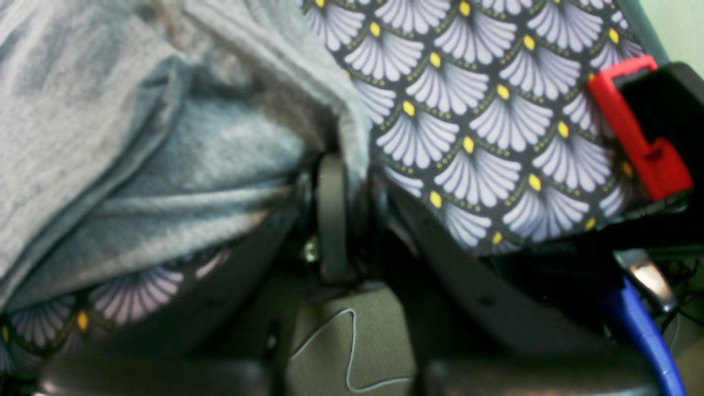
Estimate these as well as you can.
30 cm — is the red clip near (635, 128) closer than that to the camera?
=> yes
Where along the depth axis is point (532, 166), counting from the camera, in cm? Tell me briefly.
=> 11.9 cm from the camera.
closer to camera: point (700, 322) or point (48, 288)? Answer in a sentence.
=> Point (48, 288) is closer.
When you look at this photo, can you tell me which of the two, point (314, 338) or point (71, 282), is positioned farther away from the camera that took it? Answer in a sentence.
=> Point (314, 338) is farther.
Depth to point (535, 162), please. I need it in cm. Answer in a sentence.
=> Point (535, 162) sits about 11.9 cm away.
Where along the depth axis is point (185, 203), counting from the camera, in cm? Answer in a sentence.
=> I'd estimate 10.3 cm.
